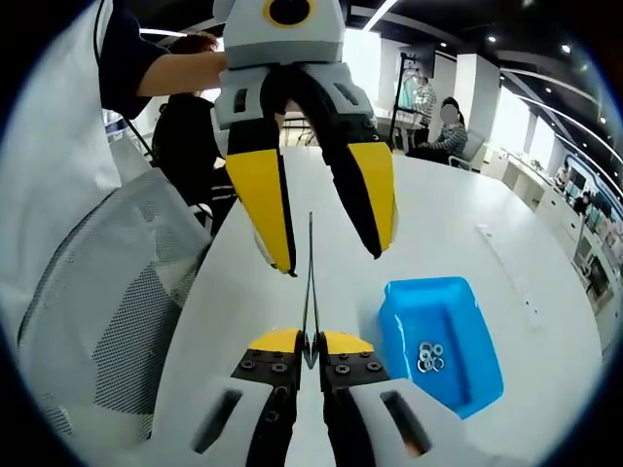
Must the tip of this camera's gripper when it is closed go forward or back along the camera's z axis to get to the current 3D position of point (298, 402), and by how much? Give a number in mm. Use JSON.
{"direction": "forward", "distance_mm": 29}

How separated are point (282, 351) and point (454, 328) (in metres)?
0.246

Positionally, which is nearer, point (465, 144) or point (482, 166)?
point (465, 144)

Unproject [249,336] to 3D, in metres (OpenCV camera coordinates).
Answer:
(-0.072, 0.112, 0.208)

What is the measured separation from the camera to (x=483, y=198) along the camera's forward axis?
51.5cm

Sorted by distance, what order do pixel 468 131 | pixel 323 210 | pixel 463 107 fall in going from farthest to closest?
pixel 463 107, pixel 468 131, pixel 323 210

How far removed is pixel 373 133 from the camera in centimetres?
8.7

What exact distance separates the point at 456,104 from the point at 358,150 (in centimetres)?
228.1

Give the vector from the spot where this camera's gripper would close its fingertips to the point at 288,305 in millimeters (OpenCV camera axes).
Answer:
(-34, 21, 119)

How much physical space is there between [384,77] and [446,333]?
450.4 cm

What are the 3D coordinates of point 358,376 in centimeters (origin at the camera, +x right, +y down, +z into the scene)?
(1.7, 5.2, 6.4)

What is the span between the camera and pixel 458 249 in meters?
0.327

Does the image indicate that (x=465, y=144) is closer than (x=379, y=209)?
No

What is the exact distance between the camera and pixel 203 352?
0.603 feet

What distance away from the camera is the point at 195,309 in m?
0.225

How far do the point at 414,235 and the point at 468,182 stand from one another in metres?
0.535

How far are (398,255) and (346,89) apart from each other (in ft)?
0.903

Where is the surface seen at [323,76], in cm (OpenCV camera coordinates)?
(0.6, -9.5, 9.4)

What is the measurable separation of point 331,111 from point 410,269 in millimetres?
273

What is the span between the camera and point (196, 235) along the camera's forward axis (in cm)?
30.0

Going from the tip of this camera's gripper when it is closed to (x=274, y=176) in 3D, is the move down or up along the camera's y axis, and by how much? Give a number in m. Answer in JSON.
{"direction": "up", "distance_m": 0.085}

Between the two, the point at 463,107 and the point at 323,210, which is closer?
the point at 323,210

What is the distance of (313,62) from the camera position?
0.097 meters

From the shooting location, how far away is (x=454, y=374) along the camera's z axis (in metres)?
0.161

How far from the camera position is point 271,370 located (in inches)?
2.61

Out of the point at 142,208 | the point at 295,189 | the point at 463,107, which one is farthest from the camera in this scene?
the point at 463,107

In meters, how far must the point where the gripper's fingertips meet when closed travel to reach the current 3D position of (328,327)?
0.107
